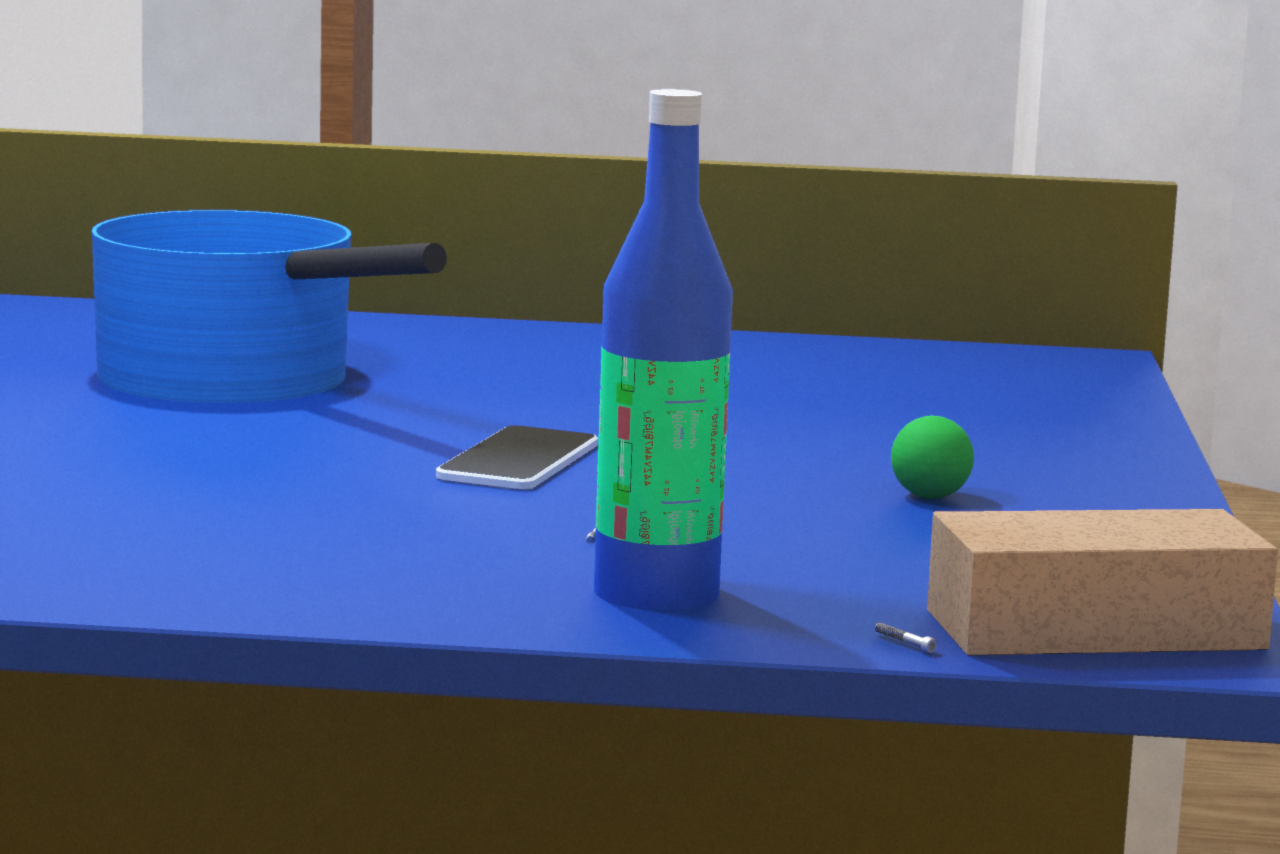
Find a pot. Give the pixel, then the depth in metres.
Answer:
(231, 302), 2.139 metres

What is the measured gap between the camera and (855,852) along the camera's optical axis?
102.35 inches

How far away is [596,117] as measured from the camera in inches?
243.93

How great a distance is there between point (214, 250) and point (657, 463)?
2.528ft

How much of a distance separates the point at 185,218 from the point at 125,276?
16.6cm

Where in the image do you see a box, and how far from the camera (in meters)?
[1100, 581], 1.620 meters

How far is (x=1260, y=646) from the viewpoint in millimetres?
1646

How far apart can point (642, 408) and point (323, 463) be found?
0.404 m

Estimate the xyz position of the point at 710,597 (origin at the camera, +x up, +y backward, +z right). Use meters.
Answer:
(-0.102, -1.698, 0.042)

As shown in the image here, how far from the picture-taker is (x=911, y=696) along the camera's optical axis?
1588mm

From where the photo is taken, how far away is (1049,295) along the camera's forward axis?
2469 millimetres

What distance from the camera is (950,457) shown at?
1926 mm

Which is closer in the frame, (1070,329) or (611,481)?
(611,481)

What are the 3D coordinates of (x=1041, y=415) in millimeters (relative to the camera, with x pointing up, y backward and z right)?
(9, -2216, 312)

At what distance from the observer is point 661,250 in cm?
164.4

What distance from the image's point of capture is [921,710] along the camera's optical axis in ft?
5.214

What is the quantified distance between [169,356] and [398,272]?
0.701 ft

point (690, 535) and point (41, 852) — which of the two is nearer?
point (690, 535)

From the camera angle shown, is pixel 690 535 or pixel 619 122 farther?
pixel 619 122
